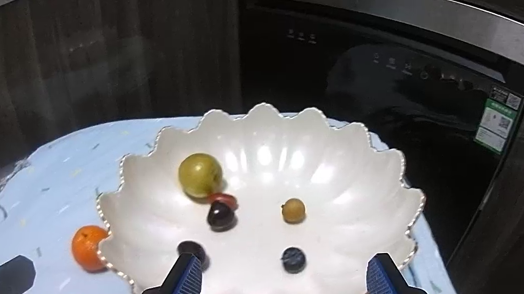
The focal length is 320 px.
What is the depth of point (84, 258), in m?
0.247
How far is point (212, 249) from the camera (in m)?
0.284
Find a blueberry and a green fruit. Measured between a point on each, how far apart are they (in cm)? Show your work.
Blueberry: at (292, 257), depth ≈ 26.1 cm
Green fruit: at (201, 172), depth ≈ 31.7 cm
Offset across the image ≈ 11.7 cm
Depth offset = 31.7 - 26.1 = 5.6 cm
Distance = √(offset across the image² + depth offset²) = √(11.7² + 5.6²) = 13.0 cm
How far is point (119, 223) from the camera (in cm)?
25.2
